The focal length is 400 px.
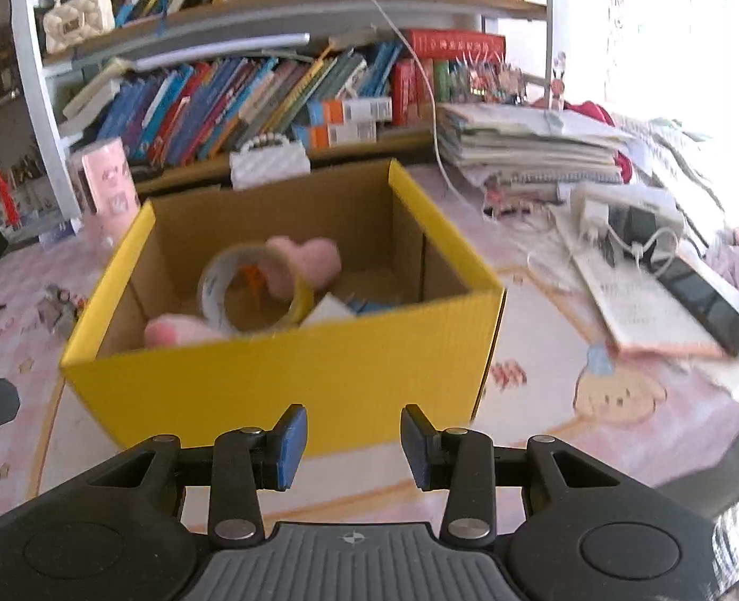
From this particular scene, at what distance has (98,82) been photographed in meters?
0.49

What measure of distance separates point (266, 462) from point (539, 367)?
0.27 meters

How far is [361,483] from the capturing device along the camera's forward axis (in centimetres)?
23.4

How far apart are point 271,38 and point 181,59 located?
0.16m

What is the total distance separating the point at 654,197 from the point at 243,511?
24.20 inches

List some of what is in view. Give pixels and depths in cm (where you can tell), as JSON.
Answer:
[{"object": "white card", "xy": [331, 309]}, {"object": "box", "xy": [280, 376], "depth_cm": 19.2}]

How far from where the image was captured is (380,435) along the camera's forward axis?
24.7cm

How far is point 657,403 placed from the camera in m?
0.26

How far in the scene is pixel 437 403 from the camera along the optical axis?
0.24 m

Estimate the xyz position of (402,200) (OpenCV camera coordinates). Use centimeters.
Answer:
(2.8, -8.5, 33.0)

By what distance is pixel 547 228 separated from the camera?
0.47 meters

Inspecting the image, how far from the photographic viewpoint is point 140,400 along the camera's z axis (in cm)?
18.1

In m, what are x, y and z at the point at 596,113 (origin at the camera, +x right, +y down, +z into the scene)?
(0.466, -0.385, 0.652)

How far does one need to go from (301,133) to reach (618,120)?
845mm

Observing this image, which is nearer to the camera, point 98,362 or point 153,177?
point 98,362

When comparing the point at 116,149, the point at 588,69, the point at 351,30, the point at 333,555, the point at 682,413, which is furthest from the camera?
the point at 588,69

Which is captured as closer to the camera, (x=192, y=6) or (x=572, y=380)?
(x=572, y=380)

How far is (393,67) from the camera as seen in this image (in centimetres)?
65.3
